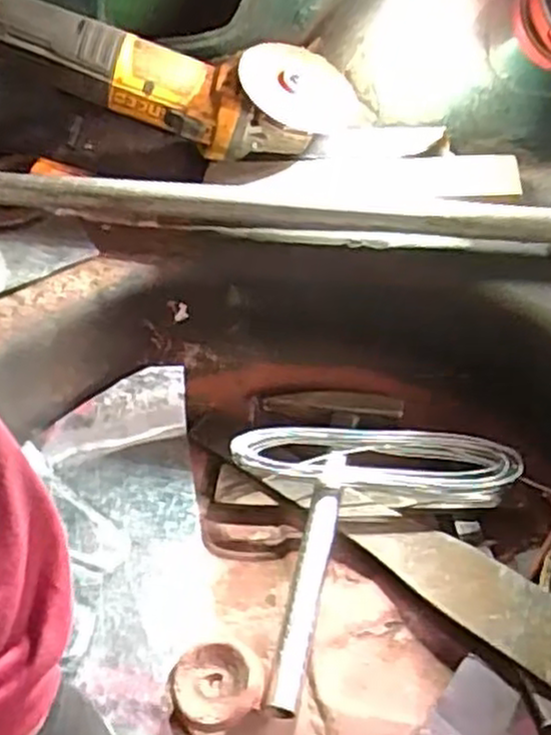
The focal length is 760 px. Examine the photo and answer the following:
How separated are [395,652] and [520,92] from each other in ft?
1.41

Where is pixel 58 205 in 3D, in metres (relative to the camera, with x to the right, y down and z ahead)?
(-0.177, -0.132, 0.636)

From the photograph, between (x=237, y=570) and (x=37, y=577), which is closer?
(x=37, y=577)

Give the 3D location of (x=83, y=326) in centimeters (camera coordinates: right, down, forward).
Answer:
(-15.2, -3.2, 61.6)

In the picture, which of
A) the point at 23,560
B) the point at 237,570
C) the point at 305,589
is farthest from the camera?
the point at 237,570

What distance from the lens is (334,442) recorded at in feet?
2.04

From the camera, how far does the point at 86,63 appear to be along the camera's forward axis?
1.986 feet

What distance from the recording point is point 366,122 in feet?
2.08

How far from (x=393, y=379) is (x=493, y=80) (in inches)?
10.07

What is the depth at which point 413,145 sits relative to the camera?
2.046 feet

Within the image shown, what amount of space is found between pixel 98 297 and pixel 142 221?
7.8cm

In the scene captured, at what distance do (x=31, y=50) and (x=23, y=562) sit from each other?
1.376ft

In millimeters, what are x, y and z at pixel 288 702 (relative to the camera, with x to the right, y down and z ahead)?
(8, 211, 478)

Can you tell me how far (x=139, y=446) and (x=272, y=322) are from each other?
15.9 cm

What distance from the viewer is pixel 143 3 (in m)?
0.81

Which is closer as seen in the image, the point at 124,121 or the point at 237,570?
the point at 237,570

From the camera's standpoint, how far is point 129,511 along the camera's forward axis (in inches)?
24.53

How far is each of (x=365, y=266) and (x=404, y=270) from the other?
3.2 centimetres

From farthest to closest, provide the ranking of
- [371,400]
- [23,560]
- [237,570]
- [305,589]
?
[371,400], [237,570], [305,589], [23,560]

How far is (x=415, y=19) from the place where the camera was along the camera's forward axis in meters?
0.59

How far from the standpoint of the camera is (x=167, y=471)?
64.9 cm

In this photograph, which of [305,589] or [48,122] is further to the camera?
[48,122]

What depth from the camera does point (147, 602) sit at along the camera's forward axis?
1.861 feet
